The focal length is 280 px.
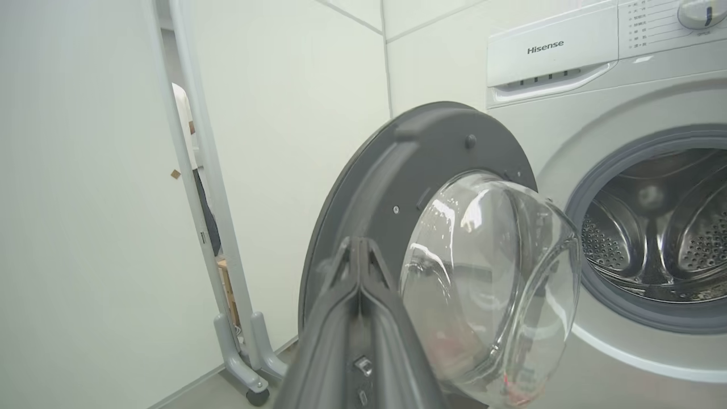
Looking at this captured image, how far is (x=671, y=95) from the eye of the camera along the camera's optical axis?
37.5 cm

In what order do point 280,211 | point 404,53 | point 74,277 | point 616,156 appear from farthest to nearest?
point 404,53, point 280,211, point 74,277, point 616,156

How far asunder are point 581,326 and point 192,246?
0.93m

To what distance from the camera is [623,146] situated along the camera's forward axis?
42.7cm

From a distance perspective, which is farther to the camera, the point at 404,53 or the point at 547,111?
the point at 404,53

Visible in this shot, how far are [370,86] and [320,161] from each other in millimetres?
394

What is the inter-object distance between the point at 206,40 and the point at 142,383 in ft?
2.91

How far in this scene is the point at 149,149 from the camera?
0.65 metres

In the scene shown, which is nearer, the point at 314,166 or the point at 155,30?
the point at 155,30

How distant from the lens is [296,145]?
35.52 inches

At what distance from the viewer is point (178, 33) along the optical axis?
24.21 inches

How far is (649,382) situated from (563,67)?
55.2 centimetres

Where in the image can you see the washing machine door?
(363, 187)

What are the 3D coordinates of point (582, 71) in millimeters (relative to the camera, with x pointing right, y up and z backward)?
(364, 247, -447)

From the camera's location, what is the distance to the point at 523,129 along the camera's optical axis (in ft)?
1.69

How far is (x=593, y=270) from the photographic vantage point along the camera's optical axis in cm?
47.7

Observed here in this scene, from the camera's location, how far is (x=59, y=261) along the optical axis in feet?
1.85

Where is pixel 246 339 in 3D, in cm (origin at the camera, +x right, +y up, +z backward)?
(-34.6, -35.3, -79.9)
